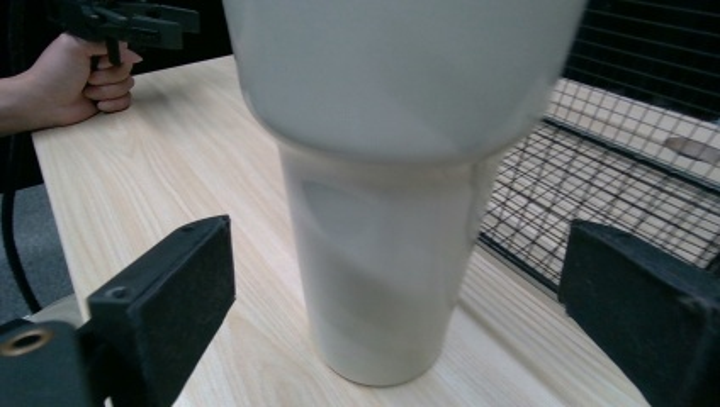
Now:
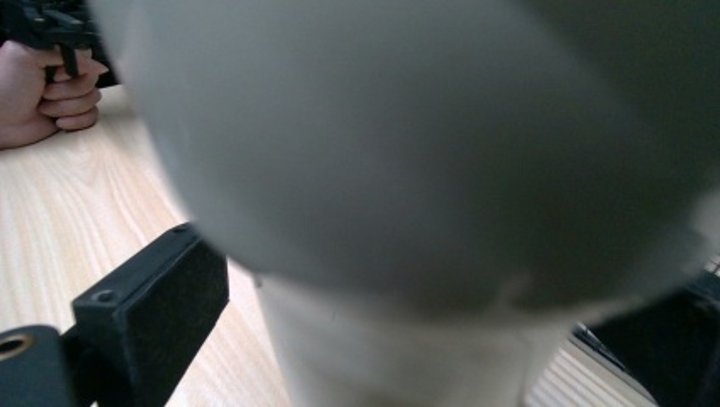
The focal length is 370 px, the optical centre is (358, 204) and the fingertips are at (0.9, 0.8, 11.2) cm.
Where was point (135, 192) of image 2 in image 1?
[168, 163]
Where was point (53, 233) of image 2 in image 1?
[106, 194]
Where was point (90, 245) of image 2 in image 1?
[137, 203]
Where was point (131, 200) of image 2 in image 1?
[166, 169]
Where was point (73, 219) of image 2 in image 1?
[121, 183]
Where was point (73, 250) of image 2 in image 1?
[124, 206]
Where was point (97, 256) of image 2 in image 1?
[144, 212]
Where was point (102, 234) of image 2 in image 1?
[146, 195]
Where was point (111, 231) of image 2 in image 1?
[152, 192]
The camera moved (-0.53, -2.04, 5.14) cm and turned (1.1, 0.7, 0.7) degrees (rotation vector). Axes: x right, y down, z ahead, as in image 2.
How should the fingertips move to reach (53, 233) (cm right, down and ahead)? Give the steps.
In image 1: (106, 194)
Lens distortion: small
With the camera's turn undone = (106, 194) rotated by (-1.1, -0.7, -0.7) degrees = (99, 204)
Parallax in x = 99 - 53 = 46 px
Pixels from centre = 99 - 358 = -259 px
Depth = (focal length × move right - pixels from centre × move ahead) / parallax = (370 × (-0.53) - (-259) × 5.14) / 46 = (-196.1 - (-1331.26)) / 46 = 1135.16 / 46 = 24.7 cm
Right of the camera ≈ -20.6 cm
Down from the camera ≈ 1.9 cm
Offset = (right, down, depth) - fingertips = (-20.6, 1.9, 24.7) - (0.9, 0.8, 11.2) = (-21.5, 1.1, 13.5) cm
Would closing now pinch that exact spot? no
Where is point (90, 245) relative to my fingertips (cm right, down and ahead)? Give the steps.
In image 1: (137, 203)
Lens distortion: small
With the camera's turn undone = (137, 203) rotated by (-1.1, -0.7, -0.7) degrees = (131, 213)
Parallax in x = 131 - 90 = 41 px
Pixels from centre = 131 - 358 = -227 px
Depth = (focal length × move right - pixels from centre × move ahead) / parallax = (370 × (-0.53) - (-227) × 5.14) / 41 = (-196.1 - (-1166.78)) / 41 = 970.68 / 41 = 23.7 cm
Right of the camera ≈ -17.3 cm
Down from the camera ≈ 2.6 cm
Offset = (right, down, depth) - fingertips = (-17.3, 2.6, 23.7) - (0.9, 0.8, 11.2) = (-18.2, 1.8, 12.5) cm
Would closing now pinch that exact spot? no
